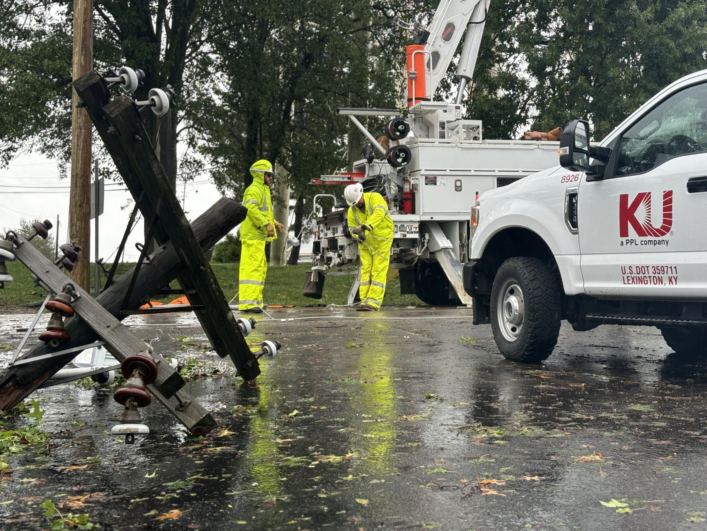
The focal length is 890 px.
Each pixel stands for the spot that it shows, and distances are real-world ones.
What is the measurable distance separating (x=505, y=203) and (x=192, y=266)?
3.63 m

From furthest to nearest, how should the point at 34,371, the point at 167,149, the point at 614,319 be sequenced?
the point at 167,149, the point at 614,319, the point at 34,371

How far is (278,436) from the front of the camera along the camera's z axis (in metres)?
4.50

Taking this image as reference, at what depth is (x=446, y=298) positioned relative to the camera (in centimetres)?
1565

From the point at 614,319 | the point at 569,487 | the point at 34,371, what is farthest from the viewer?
the point at 614,319

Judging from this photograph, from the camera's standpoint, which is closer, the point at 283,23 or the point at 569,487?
the point at 569,487

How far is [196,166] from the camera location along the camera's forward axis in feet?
95.1

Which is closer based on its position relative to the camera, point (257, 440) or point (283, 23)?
point (257, 440)

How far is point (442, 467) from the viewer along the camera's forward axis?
12.6 ft

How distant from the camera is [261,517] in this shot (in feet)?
10.4

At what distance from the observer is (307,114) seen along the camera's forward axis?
84.8 ft

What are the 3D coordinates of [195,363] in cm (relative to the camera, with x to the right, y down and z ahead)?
(-123, 76, 688)

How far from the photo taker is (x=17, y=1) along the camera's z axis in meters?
22.7

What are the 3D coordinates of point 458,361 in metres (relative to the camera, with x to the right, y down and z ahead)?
(0.89, 0.81, 7.52)

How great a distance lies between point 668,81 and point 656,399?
2041 centimetres

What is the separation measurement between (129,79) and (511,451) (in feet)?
8.24

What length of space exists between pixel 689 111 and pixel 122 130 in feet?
12.7

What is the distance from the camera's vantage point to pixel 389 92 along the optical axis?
2503 cm

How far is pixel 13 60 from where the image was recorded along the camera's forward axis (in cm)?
2047

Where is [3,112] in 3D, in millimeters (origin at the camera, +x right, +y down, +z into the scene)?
(-8145, -3551, 20688)

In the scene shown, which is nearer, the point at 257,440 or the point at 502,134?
the point at 257,440

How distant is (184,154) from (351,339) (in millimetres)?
20573

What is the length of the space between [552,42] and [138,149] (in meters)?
21.7
